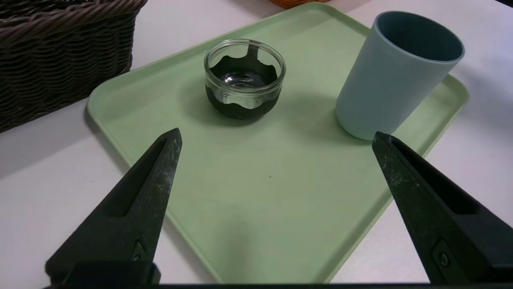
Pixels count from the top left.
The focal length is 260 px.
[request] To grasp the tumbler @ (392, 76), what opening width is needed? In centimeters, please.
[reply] roughly 6.5 centimeters
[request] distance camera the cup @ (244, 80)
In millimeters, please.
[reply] roughly 277 millimeters
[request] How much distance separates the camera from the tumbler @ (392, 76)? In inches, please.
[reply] roughly 7.9 inches
